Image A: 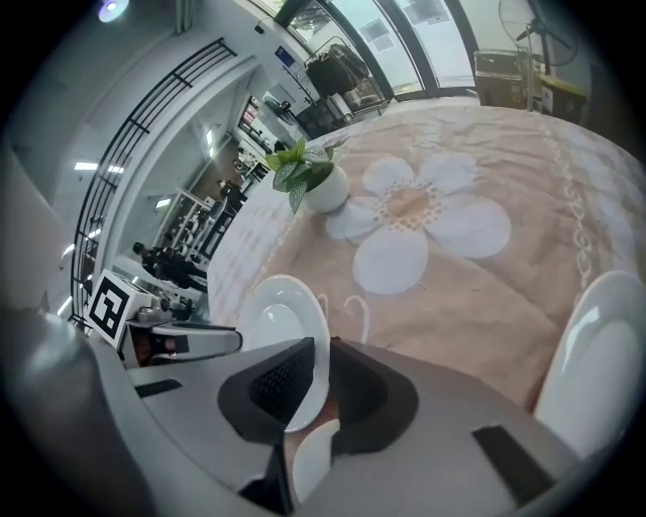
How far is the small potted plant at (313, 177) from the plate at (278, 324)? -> 152 millimetres
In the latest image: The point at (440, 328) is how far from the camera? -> 75 millimetres
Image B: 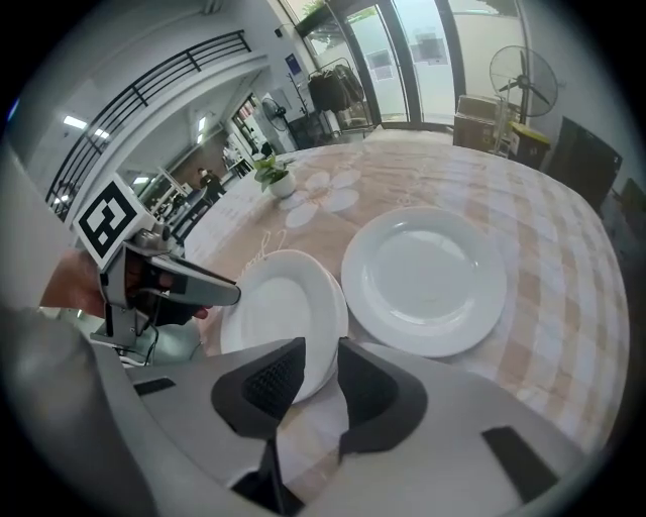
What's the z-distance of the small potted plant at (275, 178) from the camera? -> 274 millimetres
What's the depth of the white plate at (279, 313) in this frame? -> 150 millimetres
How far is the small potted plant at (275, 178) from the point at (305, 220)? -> 128 millimetres
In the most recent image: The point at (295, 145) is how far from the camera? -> 3007 millimetres
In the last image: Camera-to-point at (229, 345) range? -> 148 millimetres
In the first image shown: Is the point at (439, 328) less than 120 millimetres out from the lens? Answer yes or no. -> yes
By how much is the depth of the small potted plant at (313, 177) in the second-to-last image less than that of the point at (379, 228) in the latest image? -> 23 millimetres
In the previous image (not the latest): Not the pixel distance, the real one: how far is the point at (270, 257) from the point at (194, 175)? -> 5835 millimetres
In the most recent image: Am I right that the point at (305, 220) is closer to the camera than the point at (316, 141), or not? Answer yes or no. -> yes
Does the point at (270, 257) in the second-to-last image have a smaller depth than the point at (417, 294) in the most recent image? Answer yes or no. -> no
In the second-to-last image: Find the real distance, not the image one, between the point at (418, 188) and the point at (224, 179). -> 5618 millimetres
